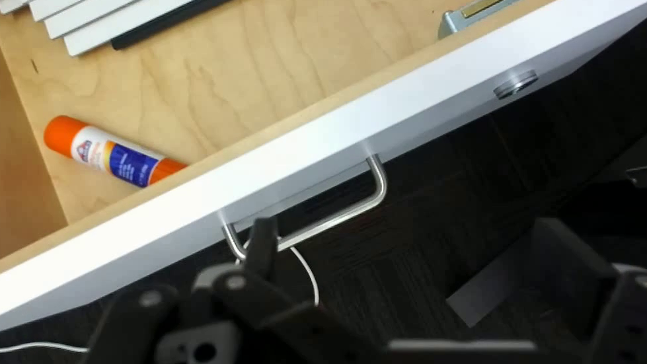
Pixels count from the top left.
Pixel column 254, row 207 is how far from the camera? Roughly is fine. Approximately 28 centimetres.
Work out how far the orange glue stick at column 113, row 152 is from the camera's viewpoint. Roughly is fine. Approximately 31 centimetres.
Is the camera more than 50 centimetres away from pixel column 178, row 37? No.
